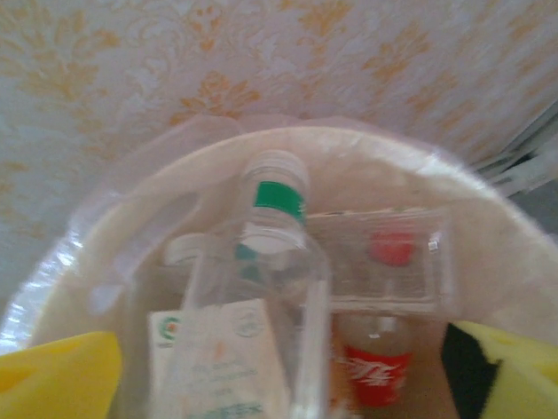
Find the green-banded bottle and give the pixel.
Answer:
[274, 206]

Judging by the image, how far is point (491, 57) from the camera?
1.057 feet

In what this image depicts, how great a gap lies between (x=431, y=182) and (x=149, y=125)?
0.175 m

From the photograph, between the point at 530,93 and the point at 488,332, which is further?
the point at 530,93

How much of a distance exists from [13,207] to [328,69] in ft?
0.725

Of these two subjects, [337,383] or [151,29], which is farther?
[337,383]

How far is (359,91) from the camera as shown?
0.274 metres

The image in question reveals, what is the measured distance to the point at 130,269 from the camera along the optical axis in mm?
176

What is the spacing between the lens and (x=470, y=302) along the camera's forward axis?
241 millimetres

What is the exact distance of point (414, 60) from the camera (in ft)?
0.891

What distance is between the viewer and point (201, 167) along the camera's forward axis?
17.9cm

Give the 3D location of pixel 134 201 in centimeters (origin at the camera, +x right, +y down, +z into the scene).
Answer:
(-6.8, -0.4, 16.4)

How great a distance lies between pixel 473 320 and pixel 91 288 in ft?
0.787

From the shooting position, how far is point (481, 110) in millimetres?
427

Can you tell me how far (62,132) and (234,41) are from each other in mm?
103

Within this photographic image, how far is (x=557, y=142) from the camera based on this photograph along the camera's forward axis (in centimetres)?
57.4

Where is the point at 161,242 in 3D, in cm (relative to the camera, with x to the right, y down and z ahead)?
(-6.4, 1.8, 18.9)

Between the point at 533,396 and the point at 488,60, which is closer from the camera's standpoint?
the point at 533,396
